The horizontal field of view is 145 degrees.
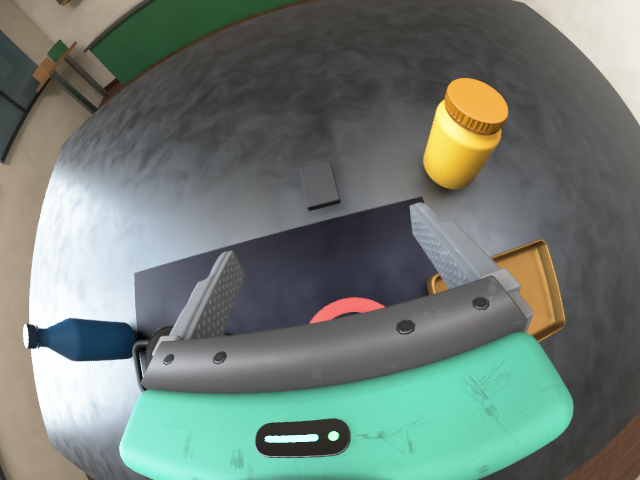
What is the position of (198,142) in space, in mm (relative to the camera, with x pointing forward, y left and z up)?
(377, 208, 167)

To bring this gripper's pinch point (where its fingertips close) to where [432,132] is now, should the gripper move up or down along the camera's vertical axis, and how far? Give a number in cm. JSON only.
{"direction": "up", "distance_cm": 11.4}

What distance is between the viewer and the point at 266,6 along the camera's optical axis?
6.788 feet

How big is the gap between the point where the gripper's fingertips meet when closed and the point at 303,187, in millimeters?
161

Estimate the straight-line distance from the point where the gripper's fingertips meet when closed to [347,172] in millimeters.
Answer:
179

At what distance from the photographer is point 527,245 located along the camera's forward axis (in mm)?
216

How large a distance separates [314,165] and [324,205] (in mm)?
55

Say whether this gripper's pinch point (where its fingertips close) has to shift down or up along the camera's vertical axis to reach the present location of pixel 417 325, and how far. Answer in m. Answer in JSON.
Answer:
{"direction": "down", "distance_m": 0.019}

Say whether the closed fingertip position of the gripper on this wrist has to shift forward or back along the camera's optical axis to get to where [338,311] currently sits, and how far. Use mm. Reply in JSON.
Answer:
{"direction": "forward", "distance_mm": 107}

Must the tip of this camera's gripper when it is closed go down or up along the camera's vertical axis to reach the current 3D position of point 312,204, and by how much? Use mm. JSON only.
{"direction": "up", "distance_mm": 42}

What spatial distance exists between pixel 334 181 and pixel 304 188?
37 mm

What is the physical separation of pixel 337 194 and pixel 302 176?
51mm

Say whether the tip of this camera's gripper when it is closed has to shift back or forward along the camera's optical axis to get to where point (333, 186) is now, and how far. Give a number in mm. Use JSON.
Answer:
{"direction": "forward", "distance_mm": 139}

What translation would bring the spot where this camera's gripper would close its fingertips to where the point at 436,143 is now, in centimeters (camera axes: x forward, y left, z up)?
(7.6, -11.8, 10.0)

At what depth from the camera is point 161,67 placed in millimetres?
533

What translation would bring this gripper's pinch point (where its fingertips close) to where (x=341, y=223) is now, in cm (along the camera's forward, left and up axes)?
(13.7, -2.3, 2.0)

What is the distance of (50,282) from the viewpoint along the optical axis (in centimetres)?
39.4

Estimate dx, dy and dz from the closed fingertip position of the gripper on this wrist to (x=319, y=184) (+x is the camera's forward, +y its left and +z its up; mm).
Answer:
(143, 2, 67)

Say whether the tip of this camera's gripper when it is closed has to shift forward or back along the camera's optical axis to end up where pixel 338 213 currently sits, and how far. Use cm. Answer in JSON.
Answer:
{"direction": "forward", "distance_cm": 14.1}

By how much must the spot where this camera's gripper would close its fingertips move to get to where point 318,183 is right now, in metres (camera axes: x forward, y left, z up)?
(0.143, 0.003, 0.068)
